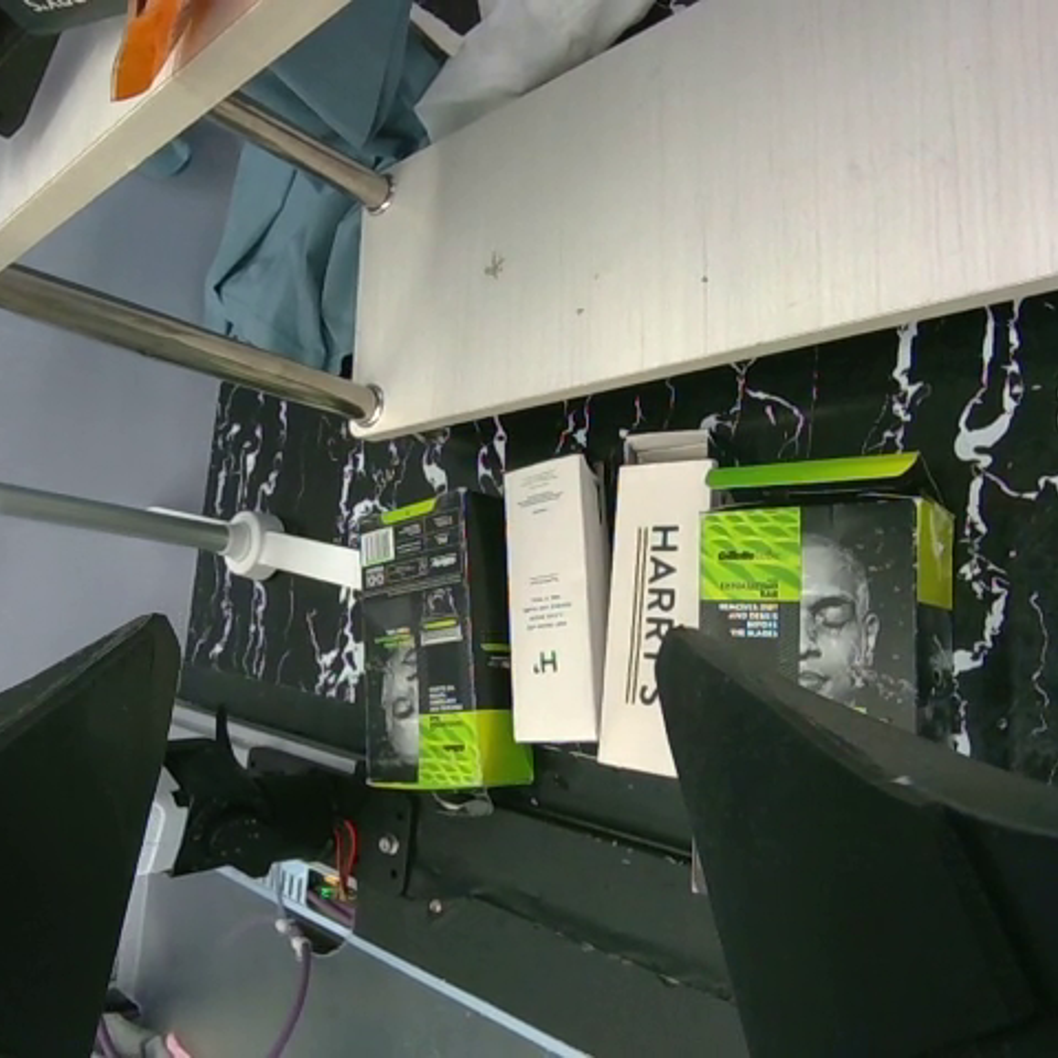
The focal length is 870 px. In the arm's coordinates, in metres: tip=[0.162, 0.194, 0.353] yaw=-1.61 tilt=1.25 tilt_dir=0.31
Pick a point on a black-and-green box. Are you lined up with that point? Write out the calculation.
Black-and-green box: at (829, 552)
Spot straight below the gripper: (974, 701)
Gap right in the image ≈ -0.034 m
Gap up in the image ≈ 0.065 m
Image right, in the arm's axes = (cos(yaw), sin(yaw)) = (cos(-1.61), sin(-1.61)) = (-0.039, -0.999)
Image up, in the arm's axes = (-sin(yaw), cos(yaw)) = (0.999, -0.039)
Move = gap right × image right + gap up × image up = -0.034 × (-0.039, -0.999) + 0.065 × (0.999, -0.039) = (0.066, 0.031) m
Target = tip + move = (0.162, 0.194) + (0.066, 0.031) = (0.228, 0.225) m
Length of the move = √(0.066² + 0.031²) = 0.073 m
Lined up (within 0.02 m)? 0.073 ≥ 0.02, so no
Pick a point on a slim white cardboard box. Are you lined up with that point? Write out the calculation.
Slim white cardboard box: at (554, 497)
Spot straight below the gripper: (974, 701)
Gap right in the image ≈ -0.192 m
Gap up in the image ≈ 0.127 m
Image right, in the arm's axes = (cos(yaw), sin(yaw)) = (cos(-1.61), sin(-1.61)) = (-0.039, -0.999)
Image up, in the arm's axes = (-sin(yaw), cos(yaw)) = (0.999, -0.039)
Move = gap right × image right + gap up × image up = -0.192 × (-0.039, -0.999) + 0.127 × (0.999, -0.039) = (0.134, 0.187) m
Target = tip + move = (0.162, 0.194) + (0.134, 0.187) = (0.296, 0.381) m
Length of the move = √(0.134² + 0.187²) = 0.230 m
Lined up (within 0.02 m)? 0.230 ≥ 0.02, so no
